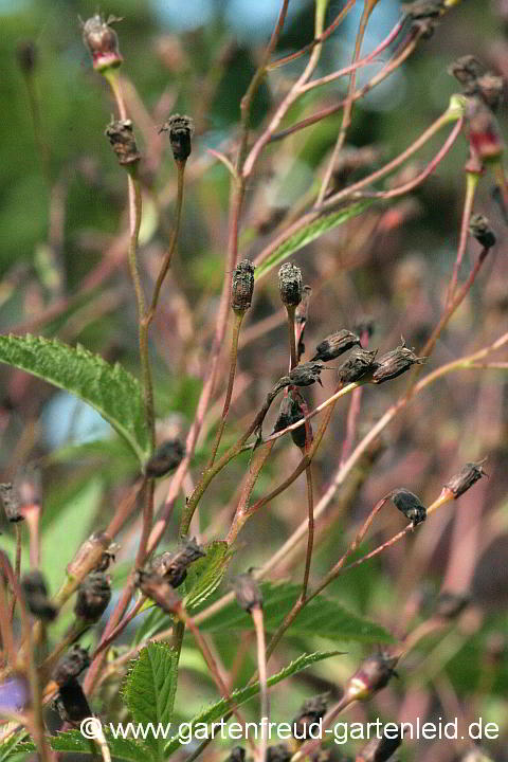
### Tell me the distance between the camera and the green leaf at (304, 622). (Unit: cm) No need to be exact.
26 centimeters

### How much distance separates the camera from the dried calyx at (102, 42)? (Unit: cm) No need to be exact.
25 centimeters

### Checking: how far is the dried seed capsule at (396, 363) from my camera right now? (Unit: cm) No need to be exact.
23 centimeters

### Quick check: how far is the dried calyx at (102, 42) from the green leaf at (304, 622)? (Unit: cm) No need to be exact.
11 centimeters

